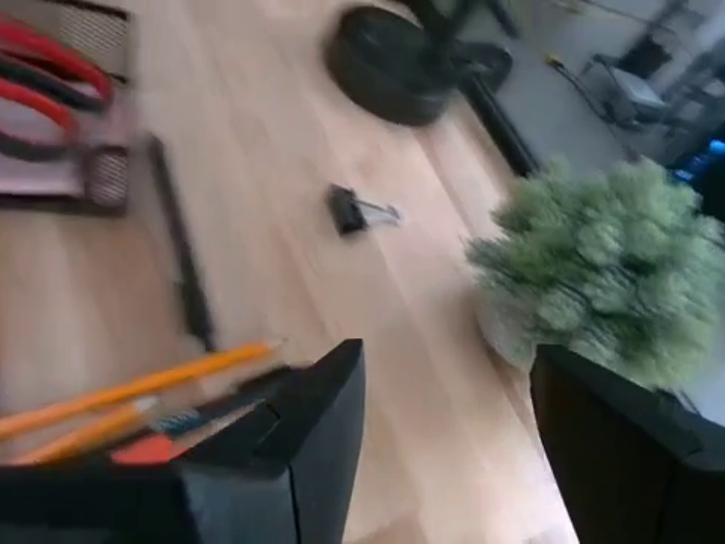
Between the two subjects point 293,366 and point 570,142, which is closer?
point 293,366

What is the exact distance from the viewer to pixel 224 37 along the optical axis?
1.272 feet

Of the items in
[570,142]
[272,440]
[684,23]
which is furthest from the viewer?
[684,23]

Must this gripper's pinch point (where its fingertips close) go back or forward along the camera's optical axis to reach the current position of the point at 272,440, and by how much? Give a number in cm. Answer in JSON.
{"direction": "back", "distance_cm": 4.4}

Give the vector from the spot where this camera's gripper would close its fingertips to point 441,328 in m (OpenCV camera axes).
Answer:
(0.033, 0.019, 0.216)

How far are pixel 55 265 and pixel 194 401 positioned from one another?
0.305ft

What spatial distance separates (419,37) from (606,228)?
0.303 m

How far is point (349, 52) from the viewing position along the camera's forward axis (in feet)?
1.322

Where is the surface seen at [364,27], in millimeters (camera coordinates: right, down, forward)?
(3, -211, 423)

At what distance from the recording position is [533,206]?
0.935 feet

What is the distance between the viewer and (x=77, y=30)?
11.26 inches

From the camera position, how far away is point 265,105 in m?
0.366

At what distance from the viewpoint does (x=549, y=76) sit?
2.864 metres

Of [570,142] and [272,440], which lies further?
[570,142]

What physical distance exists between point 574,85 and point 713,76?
0.749 metres

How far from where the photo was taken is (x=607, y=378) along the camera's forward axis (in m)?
0.079

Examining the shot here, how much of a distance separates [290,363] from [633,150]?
3102mm

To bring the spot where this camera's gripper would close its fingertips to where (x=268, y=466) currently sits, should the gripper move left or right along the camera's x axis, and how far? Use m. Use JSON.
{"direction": "left", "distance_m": 0.032}

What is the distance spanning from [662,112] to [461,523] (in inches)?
126.68

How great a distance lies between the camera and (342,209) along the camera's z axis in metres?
0.329

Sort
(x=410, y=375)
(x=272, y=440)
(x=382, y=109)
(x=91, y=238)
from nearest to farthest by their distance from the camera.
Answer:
1. (x=272, y=440)
2. (x=91, y=238)
3. (x=410, y=375)
4. (x=382, y=109)

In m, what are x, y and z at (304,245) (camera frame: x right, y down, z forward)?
(-0.036, -0.017, 0.314)

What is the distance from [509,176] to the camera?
1.502 ft

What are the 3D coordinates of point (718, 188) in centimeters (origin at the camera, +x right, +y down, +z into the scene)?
(184.6, -43.6, 236.2)

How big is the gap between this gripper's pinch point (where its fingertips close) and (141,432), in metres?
0.169

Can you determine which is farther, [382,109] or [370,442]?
[382,109]

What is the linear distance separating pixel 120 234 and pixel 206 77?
0.148 meters
